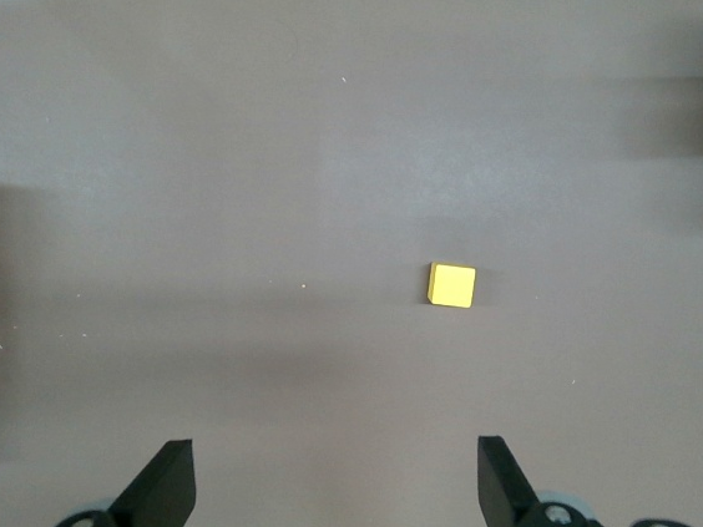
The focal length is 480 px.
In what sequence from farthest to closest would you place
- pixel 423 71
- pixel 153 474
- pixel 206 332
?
1. pixel 206 332
2. pixel 423 71
3. pixel 153 474

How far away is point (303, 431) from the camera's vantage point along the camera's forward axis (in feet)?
2.194

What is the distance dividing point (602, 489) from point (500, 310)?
293 millimetres

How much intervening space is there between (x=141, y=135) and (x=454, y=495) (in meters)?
0.651

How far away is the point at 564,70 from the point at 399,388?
1.539 feet

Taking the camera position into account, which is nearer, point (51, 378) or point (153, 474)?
point (153, 474)

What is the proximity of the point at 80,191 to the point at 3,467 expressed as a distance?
16.35 inches

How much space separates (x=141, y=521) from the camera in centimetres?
11.7

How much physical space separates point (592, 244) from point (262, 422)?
1.669 feet

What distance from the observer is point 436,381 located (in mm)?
652

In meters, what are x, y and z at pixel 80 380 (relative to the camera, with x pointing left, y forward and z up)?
(0.380, 0.682, -0.165)

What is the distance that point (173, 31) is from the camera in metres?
0.636

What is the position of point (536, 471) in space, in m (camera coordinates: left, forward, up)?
(-0.257, 0.653, -0.289)

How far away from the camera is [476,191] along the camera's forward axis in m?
0.629

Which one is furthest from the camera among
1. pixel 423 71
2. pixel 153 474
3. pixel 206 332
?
pixel 206 332

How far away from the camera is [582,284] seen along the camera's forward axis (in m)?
0.630

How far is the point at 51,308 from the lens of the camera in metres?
0.676

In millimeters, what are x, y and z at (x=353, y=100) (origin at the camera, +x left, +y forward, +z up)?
(-3, 629, 212)

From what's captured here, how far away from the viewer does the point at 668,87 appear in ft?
1.976

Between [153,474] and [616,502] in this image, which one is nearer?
[153,474]

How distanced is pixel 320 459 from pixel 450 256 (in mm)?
334

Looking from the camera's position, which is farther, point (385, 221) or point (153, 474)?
point (385, 221)

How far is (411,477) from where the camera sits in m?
0.665
